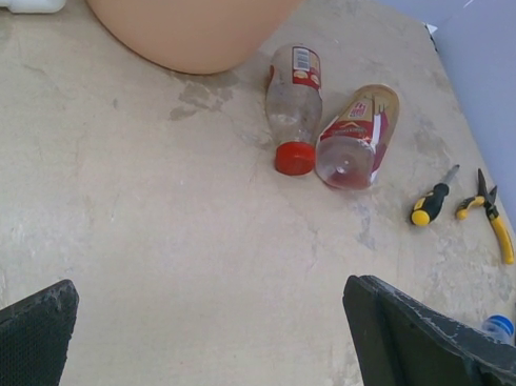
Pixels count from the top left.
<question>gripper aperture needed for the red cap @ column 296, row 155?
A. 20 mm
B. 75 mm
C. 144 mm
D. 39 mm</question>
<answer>D. 39 mm</answer>
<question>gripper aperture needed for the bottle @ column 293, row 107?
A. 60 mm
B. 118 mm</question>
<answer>A. 60 mm</answer>
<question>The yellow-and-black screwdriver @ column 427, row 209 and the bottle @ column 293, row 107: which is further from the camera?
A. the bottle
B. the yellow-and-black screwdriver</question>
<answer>B. the yellow-and-black screwdriver</answer>
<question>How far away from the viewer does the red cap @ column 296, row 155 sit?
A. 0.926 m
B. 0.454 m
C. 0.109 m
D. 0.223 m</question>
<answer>B. 0.454 m</answer>
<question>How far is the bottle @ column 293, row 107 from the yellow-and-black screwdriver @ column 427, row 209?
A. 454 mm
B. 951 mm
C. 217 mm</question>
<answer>C. 217 mm</answer>
